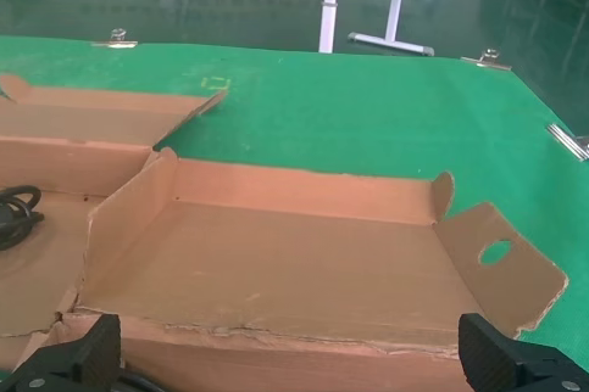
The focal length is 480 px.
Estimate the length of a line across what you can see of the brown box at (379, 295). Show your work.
True size ≈ 24.8 cm
Edge pixels: (84, 270), (546, 310)
Size in pixels = sqrt((546 - 84)^2 + (310 - 270)^2) = 464 px
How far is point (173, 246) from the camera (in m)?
0.350
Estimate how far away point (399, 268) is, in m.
0.338
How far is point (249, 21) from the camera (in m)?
2.793
